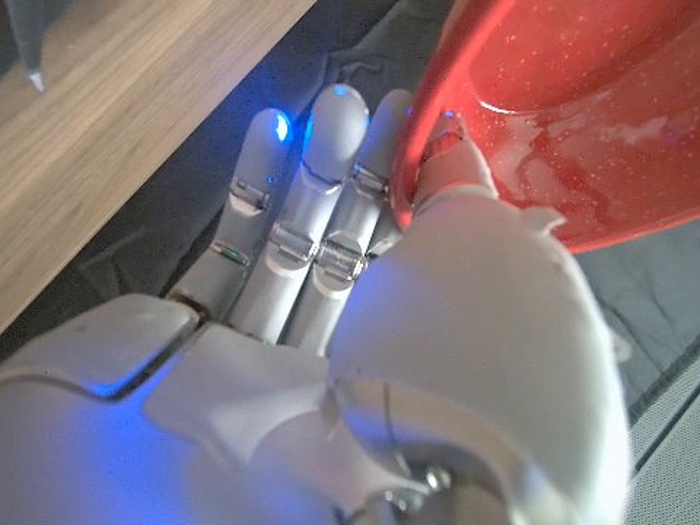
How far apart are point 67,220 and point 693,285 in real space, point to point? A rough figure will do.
938 mm

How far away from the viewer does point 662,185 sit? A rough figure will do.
151 mm

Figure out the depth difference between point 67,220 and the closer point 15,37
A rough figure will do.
167 mm

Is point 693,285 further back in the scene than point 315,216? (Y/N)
Y

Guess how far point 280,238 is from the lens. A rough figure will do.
109 mm

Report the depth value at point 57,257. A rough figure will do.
332 mm

